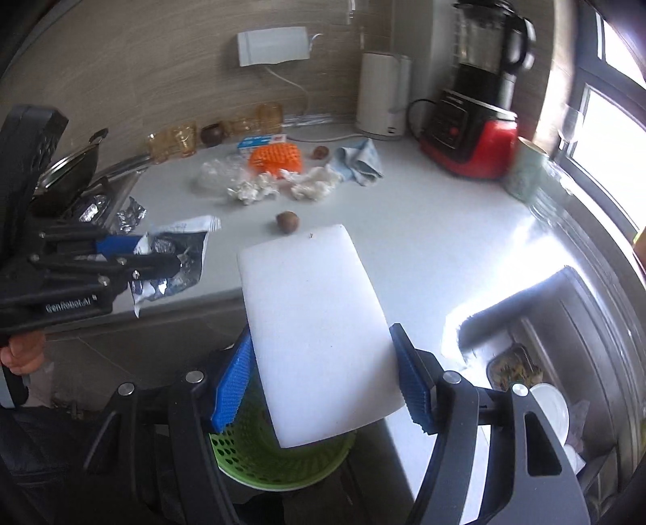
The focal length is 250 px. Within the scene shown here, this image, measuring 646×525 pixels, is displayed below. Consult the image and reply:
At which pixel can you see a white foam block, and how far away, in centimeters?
(315, 323), 10.8 centimeters

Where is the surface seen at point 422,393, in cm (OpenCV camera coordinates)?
(3.2, 4.1, 6.8)

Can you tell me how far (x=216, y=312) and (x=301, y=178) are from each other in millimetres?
258

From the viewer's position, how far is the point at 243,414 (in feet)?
1.643

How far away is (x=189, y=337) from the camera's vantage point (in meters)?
0.358

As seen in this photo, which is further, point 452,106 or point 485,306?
point 452,106

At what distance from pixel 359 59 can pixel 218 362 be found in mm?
840

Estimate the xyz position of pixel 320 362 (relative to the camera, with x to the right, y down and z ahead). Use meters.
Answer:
(-0.001, 0.040, 0.099)

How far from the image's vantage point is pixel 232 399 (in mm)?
73

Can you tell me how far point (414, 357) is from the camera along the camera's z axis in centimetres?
8.6

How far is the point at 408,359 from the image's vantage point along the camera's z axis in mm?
87

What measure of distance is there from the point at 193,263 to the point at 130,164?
0.749 metres

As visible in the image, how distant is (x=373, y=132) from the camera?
60.1cm

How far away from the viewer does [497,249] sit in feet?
1.105

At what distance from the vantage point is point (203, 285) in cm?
29.4

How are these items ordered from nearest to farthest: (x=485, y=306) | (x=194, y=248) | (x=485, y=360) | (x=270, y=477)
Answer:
(x=194, y=248) → (x=485, y=360) → (x=485, y=306) → (x=270, y=477)

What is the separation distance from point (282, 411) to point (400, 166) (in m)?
0.534

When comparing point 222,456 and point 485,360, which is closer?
point 485,360
